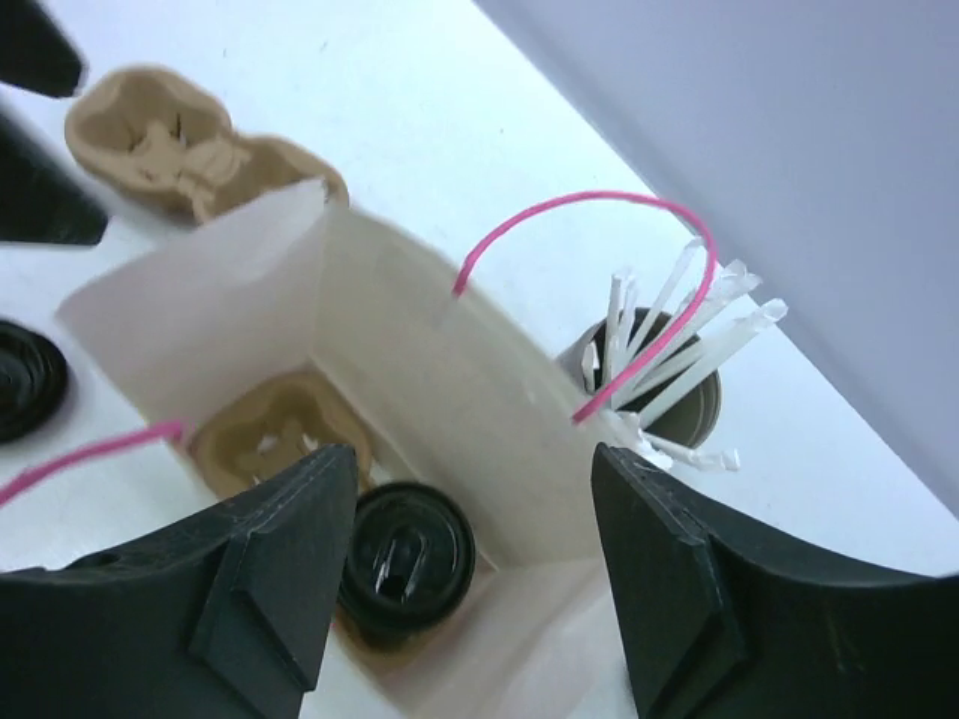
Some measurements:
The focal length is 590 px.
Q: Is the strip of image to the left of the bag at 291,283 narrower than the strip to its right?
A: yes
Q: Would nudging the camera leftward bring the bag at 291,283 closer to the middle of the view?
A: yes
